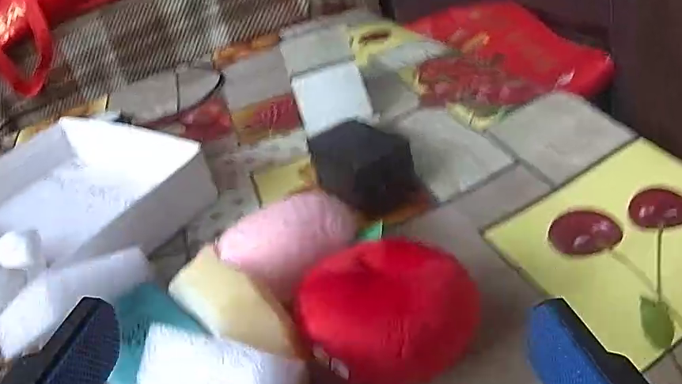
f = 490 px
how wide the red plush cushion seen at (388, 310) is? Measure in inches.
2.4 inches
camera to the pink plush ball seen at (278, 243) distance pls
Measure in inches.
8.8 inches
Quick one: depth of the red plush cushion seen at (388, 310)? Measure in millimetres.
157 millimetres
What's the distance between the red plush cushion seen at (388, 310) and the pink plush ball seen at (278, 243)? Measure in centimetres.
7.9 centimetres
